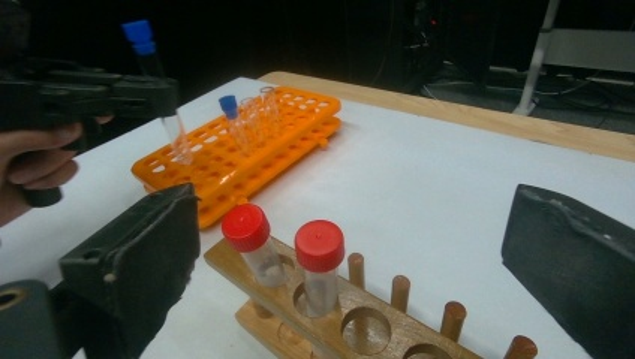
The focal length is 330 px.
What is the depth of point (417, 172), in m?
0.36
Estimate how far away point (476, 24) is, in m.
1.56
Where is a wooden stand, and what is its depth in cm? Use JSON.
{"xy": [369, 329], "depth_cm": 15.7}
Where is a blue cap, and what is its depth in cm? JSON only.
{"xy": [138, 30], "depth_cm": 22.5}
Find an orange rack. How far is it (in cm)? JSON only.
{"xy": [228, 174], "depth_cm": 32.7}
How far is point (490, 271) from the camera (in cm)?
25.8
